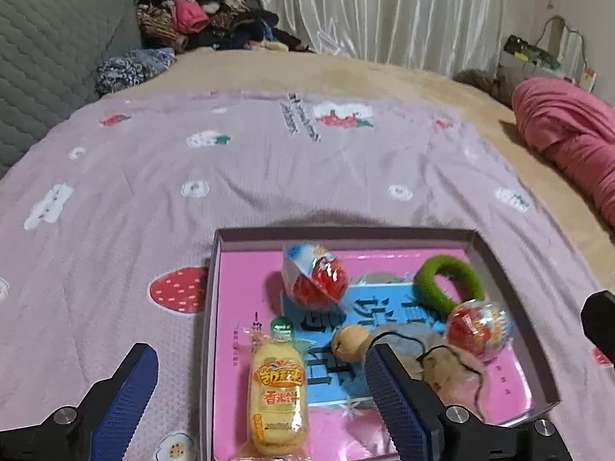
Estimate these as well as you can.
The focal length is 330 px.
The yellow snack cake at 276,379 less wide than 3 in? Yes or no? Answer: yes
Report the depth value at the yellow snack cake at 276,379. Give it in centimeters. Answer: ~21.8 cm
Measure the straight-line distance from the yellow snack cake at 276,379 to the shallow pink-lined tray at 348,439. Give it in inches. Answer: ~2.9 in
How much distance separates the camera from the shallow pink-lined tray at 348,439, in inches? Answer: ~8.3 in
